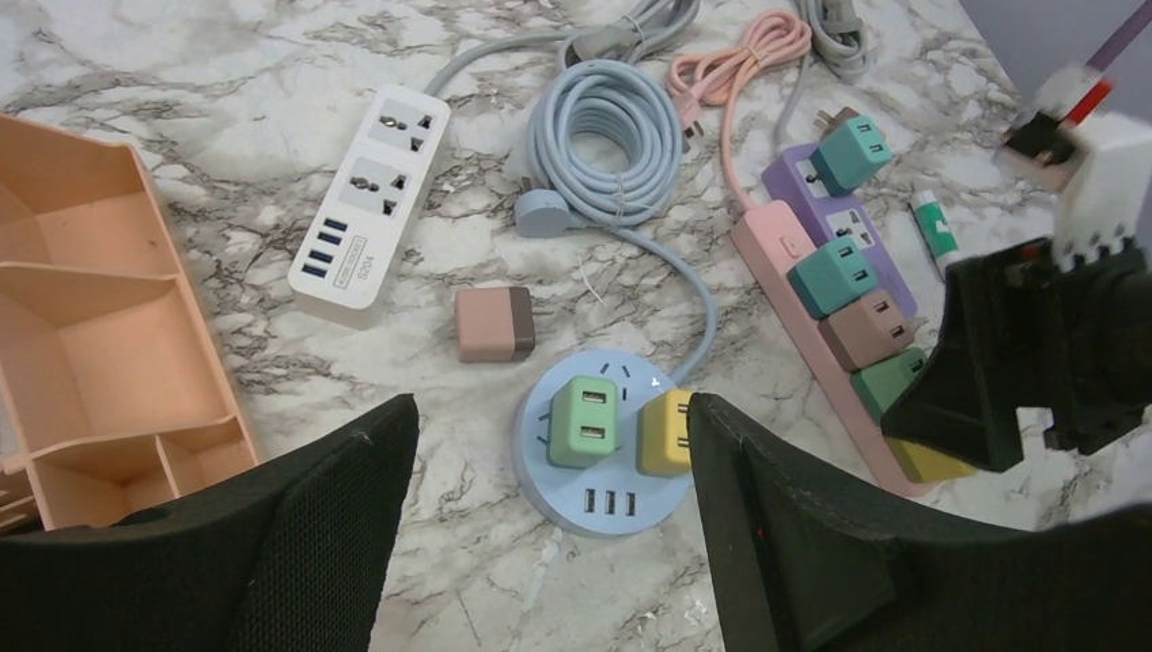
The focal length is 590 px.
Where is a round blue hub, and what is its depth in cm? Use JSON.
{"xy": [599, 514], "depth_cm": 32.2}
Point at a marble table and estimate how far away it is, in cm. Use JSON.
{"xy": [205, 82], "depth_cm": 37.7}
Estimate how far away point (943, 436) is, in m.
0.307
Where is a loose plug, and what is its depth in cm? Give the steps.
Pixel: (493, 325)
Edge pixels: (457, 327), (534, 322)
Size in pixels = sqrt((534 - 457)^2 + (327 - 322)^2) = 77 px
Physical size: about 4.5 cm
Depth = focal length * physical size / size in pixels = 590 * 4.5 / 77 = 34.5 cm
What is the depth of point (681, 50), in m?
0.511
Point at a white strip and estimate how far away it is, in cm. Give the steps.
Pixel: (370, 197)
Edge pixels: (333, 181), (414, 218)
Size in pixels = sqrt((414 - 333)^2 + (218 - 181)^2) = 89 px
Physical size: about 5.2 cm
Depth = focal length * physical size / size in pixels = 590 * 5.2 / 89 = 34.5 cm
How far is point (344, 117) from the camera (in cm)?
39.6
